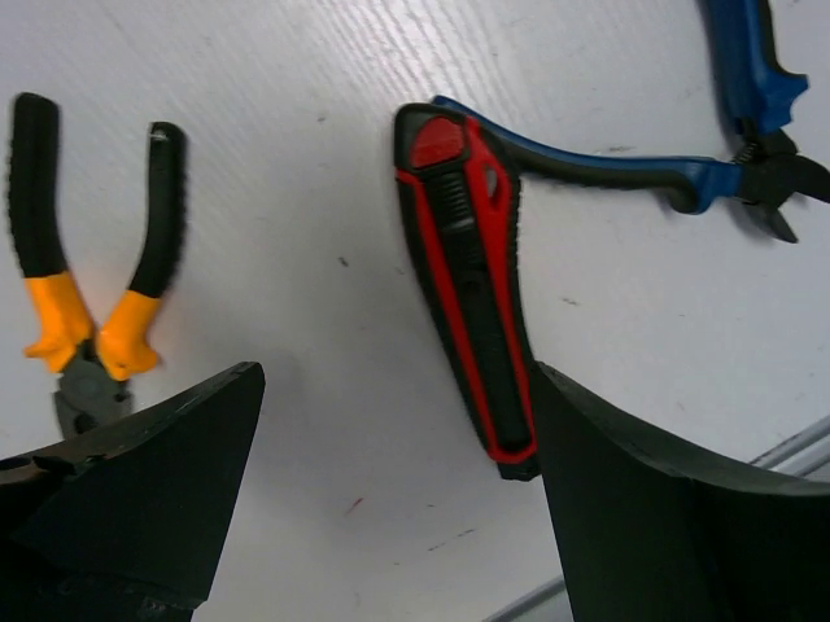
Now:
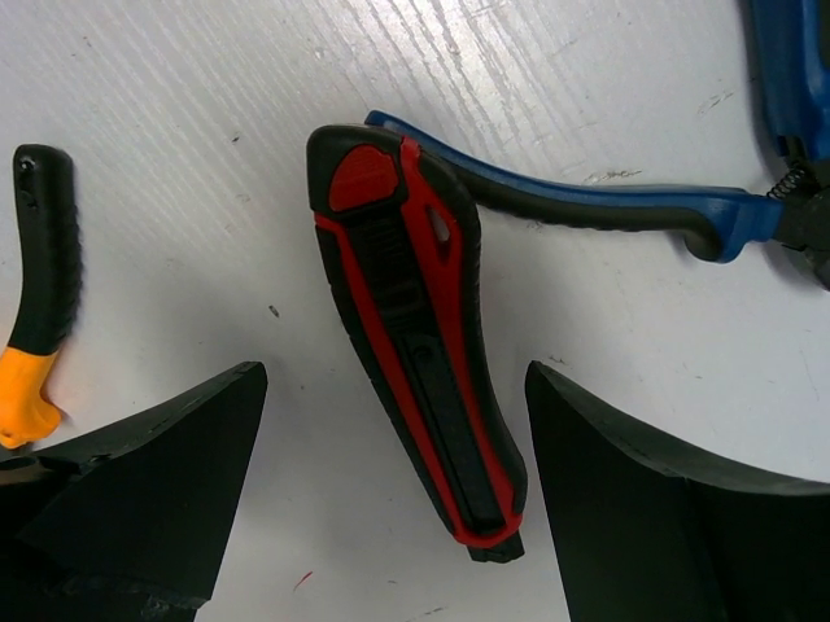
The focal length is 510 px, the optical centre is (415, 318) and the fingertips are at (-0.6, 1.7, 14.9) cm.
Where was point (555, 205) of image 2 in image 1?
[573, 168]
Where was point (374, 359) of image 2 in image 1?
[434, 289]
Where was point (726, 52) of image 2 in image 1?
[696, 57]
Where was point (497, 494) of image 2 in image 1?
[525, 413]
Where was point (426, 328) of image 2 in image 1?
[476, 262]
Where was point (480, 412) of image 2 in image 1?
[516, 338]
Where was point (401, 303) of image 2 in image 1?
[460, 240]
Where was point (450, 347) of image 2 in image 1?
[496, 278]
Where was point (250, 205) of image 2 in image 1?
[329, 173]
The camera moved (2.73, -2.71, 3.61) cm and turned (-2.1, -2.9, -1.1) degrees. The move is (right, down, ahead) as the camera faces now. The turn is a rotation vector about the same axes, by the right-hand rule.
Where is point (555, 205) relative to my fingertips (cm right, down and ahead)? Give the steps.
In image 1: (573, 168)
Lens distortion: small
Corrected for the turn = (573, 168) rotated by (2.1, 2.9, 1.1) degrees = (607, 148)
Shift in y = 148 − 205 = -57 px
Pixels from centre = 148 − 318 = -170 px
Depth = (focal length × move down − pixels from centre × move ahead) / shift = (510 × (-2.71) − (-170) × 3.61) / (-57) = (-1382.1 − (-613.7)) / (-57) = -768.4 / (-57) = 13.5 cm
Right of the camera = (x − centre x) × depth / focal length = (555 − 415) × 13.5 / 510 = 3.7 cm
Down from the camera = (y − centre y) × depth / focal length = (205 − 318) × 13.5 / 510 = -3.0 cm
Offset = (right, down, depth) − fingertips = (3.7, -3.0, 13.5) − (-0.6, 1.7, 14.9) = (4.3, -4.7, -1.4) cm
Is that point where the fingertips would close? no
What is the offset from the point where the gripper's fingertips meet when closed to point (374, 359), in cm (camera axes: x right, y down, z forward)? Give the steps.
In image 1: (434, 289)
Lens distortion: small
Corrected for the turn = (434, 289) rotated by (2.1, 2.9, 1.1) degrees = (461, 271)
Shift in y = 271 − 359 = -88 px
Pixels from centre = 271 − 318 = -47 px
Depth = (focal length × move down − pixels from centre × move ahead) / shift = (510 × (-2.71) − (-47) × 3.61) / (-88) = (-1382.1 − (-169.67)) / (-88) = -1212.43 / (-88) = 13.8 cm
Right of the camera = (x − centre x) × depth / focal length = (374 − 415) × 13.8 / 510 = -1.1 cm
Down from the camera = (y − centre y) × depth / focal length = (359 − 318) × 13.8 / 510 = 1.1 cm
Offset = (right, down, depth) − fingertips = (-1.1, 1.1, 13.8) − (-0.6, 1.7, 14.9) = (-0.5, -0.6, -1.1) cm
Is that point where the fingertips would close? maybe
